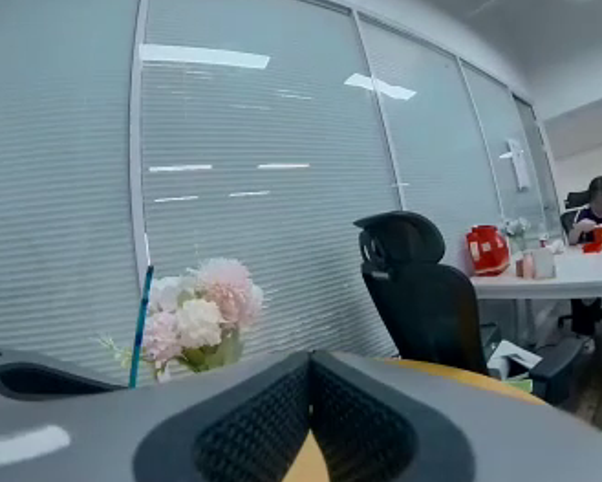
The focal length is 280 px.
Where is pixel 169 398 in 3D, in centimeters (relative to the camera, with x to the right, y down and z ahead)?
(-3.6, 4.4, 6.8)

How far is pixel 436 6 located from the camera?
179.2cm

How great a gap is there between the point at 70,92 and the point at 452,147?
75.36 inches

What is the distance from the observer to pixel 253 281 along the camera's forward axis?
0.921 metres

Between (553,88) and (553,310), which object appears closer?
(553,310)

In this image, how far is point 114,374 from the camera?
2.324 ft

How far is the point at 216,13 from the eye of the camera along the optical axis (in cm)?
92.0

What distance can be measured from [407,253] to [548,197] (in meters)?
3.083

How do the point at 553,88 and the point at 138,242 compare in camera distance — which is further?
the point at 553,88

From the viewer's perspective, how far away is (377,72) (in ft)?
4.245

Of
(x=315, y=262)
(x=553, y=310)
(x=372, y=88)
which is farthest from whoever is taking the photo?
(x=553, y=310)

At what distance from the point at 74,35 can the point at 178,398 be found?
4.112 feet

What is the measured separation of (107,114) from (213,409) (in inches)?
39.89

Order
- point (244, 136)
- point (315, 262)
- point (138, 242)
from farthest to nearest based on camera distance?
point (315, 262), point (244, 136), point (138, 242)

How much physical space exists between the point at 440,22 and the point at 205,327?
107.80 inches

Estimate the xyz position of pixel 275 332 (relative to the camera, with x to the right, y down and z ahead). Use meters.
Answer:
(-0.088, 0.316, 0.938)

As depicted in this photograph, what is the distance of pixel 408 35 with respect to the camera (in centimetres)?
149.5

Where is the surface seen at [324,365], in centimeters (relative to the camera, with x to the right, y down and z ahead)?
(0.9, 4.8, 10.2)

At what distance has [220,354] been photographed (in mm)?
298

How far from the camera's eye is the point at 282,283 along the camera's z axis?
3.166 feet

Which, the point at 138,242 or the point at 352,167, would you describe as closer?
the point at 138,242

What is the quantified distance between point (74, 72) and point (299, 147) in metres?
0.866

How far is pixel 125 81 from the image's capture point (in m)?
0.767
